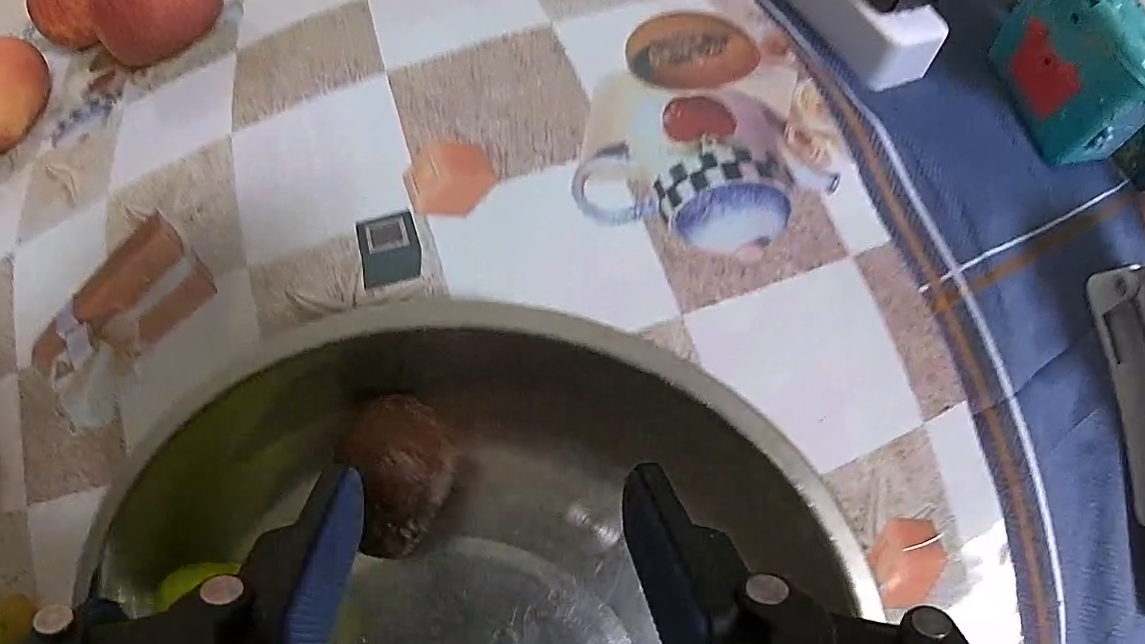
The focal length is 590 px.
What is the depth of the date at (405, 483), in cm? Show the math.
Real size ≈ 3.2 cm
Edge pixels: (338, 450), (445, 503)
Size in pixels = √((445 - 338)² + (503 - 450)²) = 119 px
Distance = focal length · real size / size in pixels = 590 · 3.2 / 119 = 15.9 cm
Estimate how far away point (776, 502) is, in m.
0.129
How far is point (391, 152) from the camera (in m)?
0.201
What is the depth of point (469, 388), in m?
0.161
